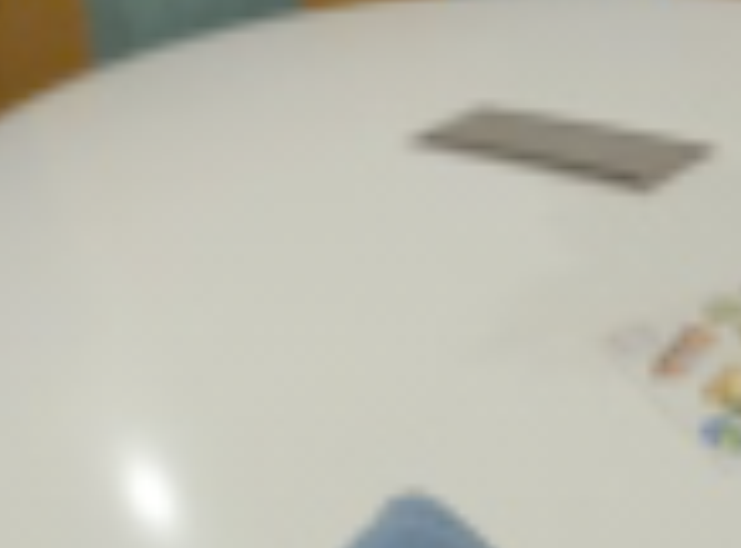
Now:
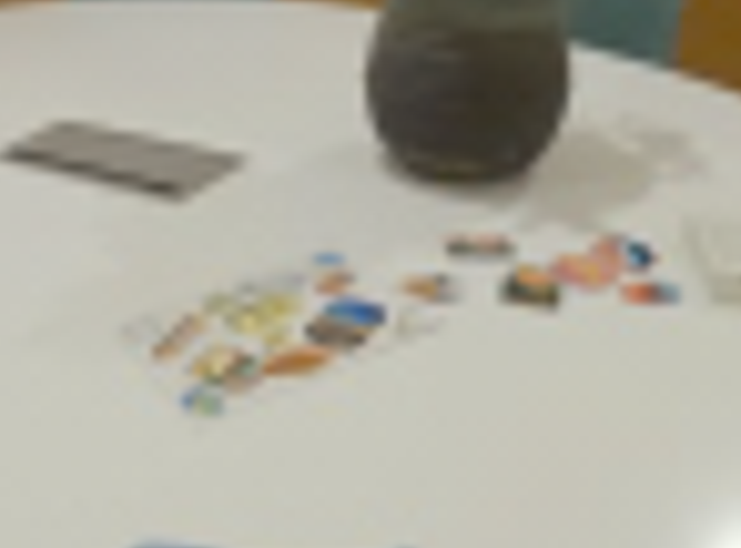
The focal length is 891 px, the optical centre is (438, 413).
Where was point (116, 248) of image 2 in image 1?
[582, 243]
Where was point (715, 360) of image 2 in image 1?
out of view
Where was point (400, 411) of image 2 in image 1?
out of view
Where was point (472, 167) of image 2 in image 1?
out of view
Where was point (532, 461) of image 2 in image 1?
out of view
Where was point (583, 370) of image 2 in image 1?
out of view
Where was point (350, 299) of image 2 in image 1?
out of view
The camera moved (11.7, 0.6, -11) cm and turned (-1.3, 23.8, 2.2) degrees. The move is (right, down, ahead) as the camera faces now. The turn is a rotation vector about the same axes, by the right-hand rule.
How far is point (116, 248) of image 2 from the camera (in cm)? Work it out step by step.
In image 1: (582, 243)
Lens distortion: too large to triangulate
Estimated depth: about 74.4 cm
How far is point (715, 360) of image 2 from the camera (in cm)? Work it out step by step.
In image 1: out of view, so can't triangulate
Estimated depth: about 65.1 cm
